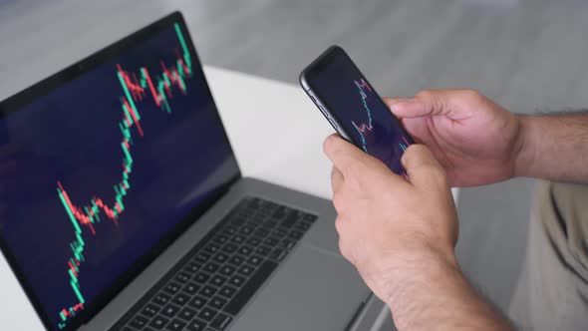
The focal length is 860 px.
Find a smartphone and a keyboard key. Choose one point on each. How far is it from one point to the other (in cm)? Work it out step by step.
Smartphone: at (355, 108), depth: about 81.4 cm
Keyboard key: at (250, 287), depth: about 81.9 cm
Gap across the image: about 19.7 cm
Depth gap = 81.9 - 81.4 = 0.5 cm
Total distance = sqrt(gap across the image^2 + depth gap^2) = sqrt(19.7^2 + 0.5^2) = 19.7 cm
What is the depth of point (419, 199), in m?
0.719
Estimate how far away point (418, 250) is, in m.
0.700
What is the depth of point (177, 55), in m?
0.873
